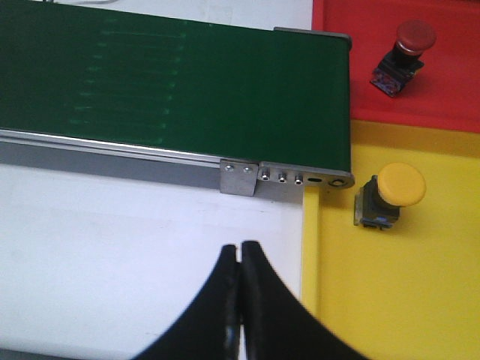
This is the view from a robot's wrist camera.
Before I do anything, I need to know how wide the yellow button is. (in millimetres) Just the number.
37

What is the direct line distance between the yellow button located at (402,187) and the red tray located at (440,99)? (in millimetres) Just the number.
193

Of the two, the yellow button and the red tray located at (440,99), which is closest to the camera?
yellow button

What distance is the yellow tray located at (395,292) from the camera at? (in millimetres) Just the number.
331

